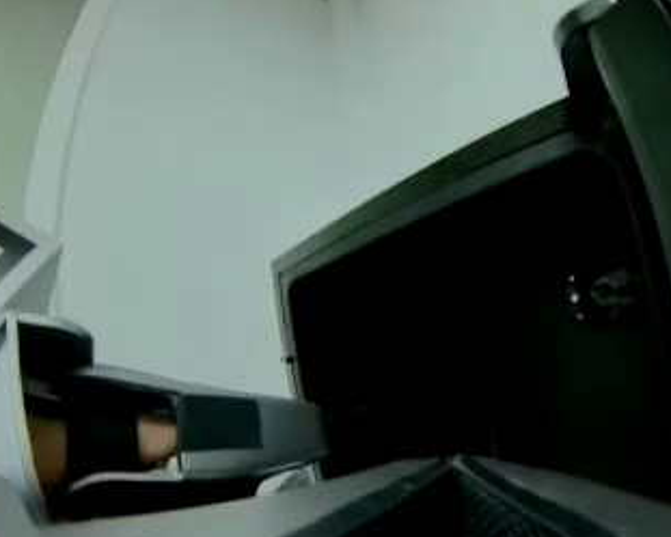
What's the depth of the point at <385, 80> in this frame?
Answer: The camera sees the point at <385, 80> at a depth of 44.1 in.
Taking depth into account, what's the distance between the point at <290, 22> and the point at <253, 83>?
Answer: As the crow flies, the point at <290, 22> to the point at <253, 83> is 17.1 in.
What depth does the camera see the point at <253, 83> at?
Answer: The camera depth at the point at <253, 83> is 46.7 in.
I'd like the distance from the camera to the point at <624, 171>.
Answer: The camera depth at the point at <624, 171> is 4.2 in.
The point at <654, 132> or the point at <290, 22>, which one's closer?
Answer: Between the point at <290, 22> and the point at <654, 132>, the lens is nearest to the point at <654, 132>.
